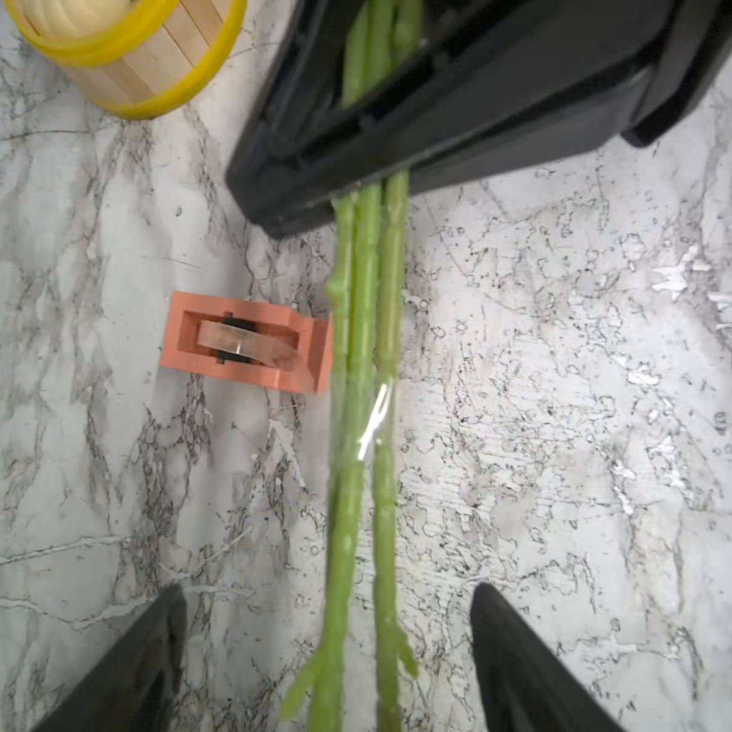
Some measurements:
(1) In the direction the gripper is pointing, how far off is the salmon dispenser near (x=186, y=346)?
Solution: about 154 mm
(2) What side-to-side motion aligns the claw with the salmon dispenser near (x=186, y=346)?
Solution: left by 76 mm
